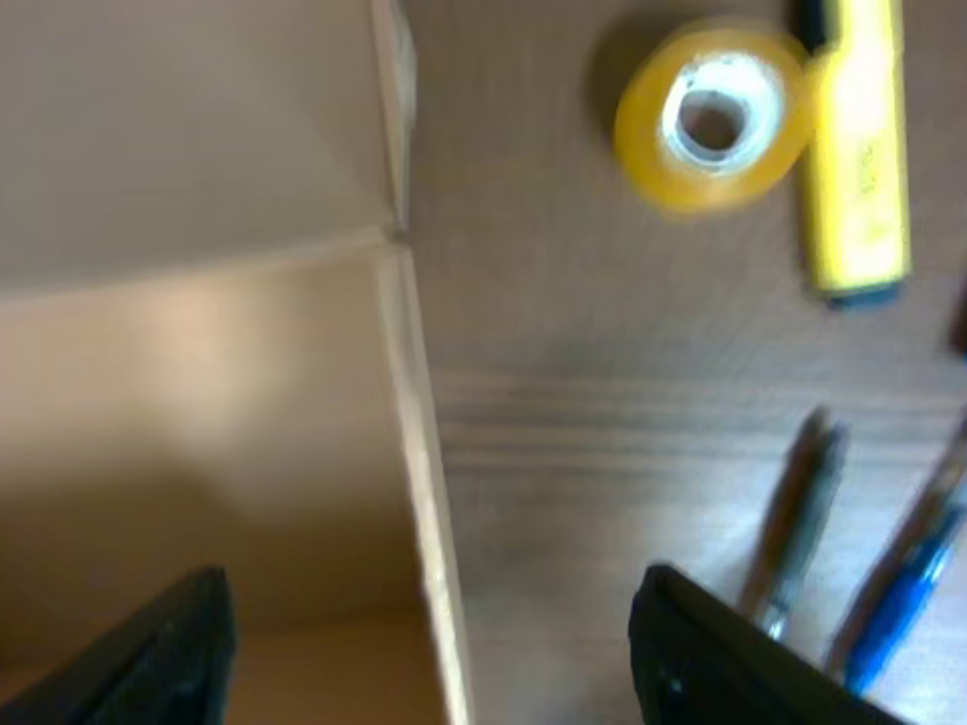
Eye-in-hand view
How far sideways must you move the gripper to be aligned with the yellow highlighter at (857, 192)?

132 millimeters to the right

Please estimate how far the yellow highlighter at (857, 192) lies ahead of the gripper tips along its pointing axis.

142 millimeters

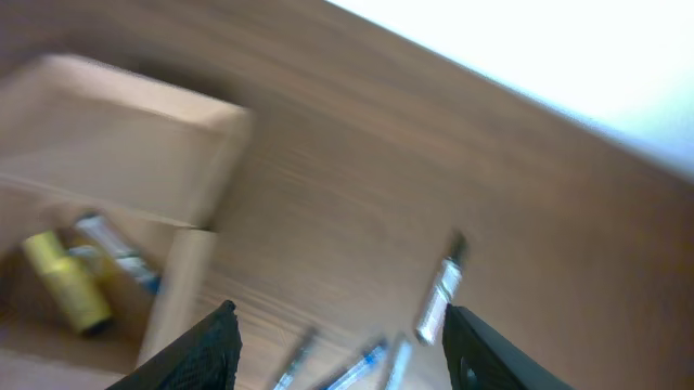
How far sideways must you move the gripper to be aligned with the marker at (305, 346)?

47 millimeters to the left

Please estimate how far the marker at (305, 346) lies ahead of the gripper tips along its pointing axis.

228 millimeters

